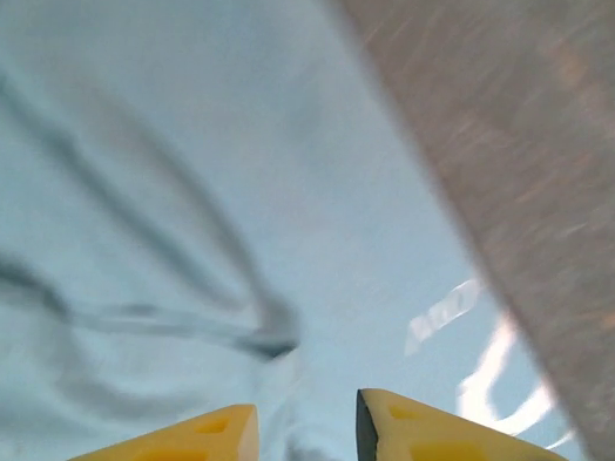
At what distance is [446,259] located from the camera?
225 millimetres

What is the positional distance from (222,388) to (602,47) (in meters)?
0.24

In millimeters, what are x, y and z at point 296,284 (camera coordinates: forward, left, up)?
(198, 5, -23)

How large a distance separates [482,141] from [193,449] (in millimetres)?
190

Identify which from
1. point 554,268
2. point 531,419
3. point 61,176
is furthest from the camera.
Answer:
point 531,419

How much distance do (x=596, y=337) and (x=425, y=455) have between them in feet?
0.90

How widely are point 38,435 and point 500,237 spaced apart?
225 mm

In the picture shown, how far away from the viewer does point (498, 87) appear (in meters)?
0.21

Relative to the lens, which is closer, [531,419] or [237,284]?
[237,284]

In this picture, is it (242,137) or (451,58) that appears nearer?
(242,137)

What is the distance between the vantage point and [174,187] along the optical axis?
169 millimetres

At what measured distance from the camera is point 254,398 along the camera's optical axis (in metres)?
0.21

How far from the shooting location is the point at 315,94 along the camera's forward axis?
0.584 feet

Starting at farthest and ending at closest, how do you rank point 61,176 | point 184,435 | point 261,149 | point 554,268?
1. point 554,268
2. point 261,149
3. point 61,176
4. point 184,435

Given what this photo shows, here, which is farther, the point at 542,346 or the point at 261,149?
the point at 542,346

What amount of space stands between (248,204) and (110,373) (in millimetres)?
86

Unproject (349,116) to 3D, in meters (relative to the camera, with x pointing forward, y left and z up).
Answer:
(0.186, -0.017, 0.045)

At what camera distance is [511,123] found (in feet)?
0.71

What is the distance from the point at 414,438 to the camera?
0.222 ft

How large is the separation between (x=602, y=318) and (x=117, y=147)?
0.947 feet

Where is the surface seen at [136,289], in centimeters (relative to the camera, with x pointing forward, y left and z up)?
(17.4, 6.5, -2.2)

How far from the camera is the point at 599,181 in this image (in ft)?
0.81

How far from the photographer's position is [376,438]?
0.07 meters
